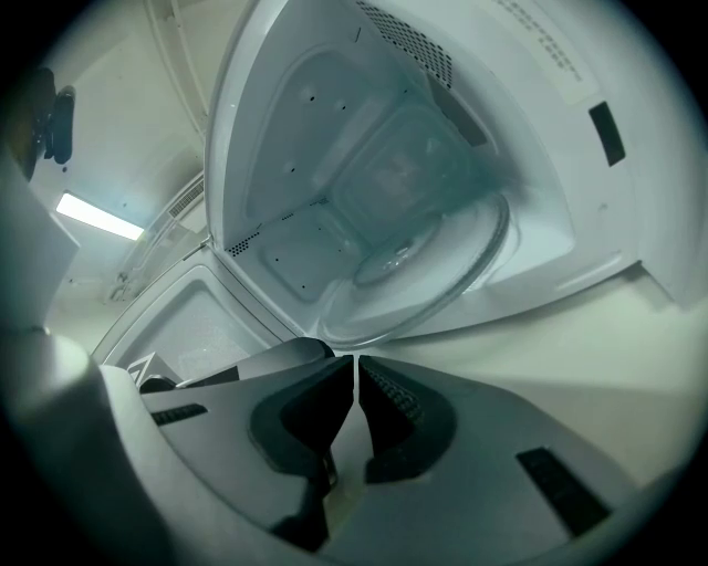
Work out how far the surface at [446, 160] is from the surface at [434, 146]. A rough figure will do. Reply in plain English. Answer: Going straight from the surface at [446, 160] to the surface at [434, 146] covers 3 cm.
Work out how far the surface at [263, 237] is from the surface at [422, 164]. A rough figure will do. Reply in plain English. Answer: Going straight from the surface at [263, 237] to the surface at [422, 164] covers 29 cm.
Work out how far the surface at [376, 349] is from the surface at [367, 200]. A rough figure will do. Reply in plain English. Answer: Going straight from the surface at [376, 349] to the surface at [367, 200] covers 29 cm.
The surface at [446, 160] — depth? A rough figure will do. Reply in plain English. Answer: The surface at [446, 160] appears at a camera distance of 22 cm.
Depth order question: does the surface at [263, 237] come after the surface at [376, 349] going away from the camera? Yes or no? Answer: Yes.
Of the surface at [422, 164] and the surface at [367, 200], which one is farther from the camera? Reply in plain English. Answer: Measured from the camera, the farther of the surface at [367, 200] and the surface at [422, 164] is the surface at [367, 200].
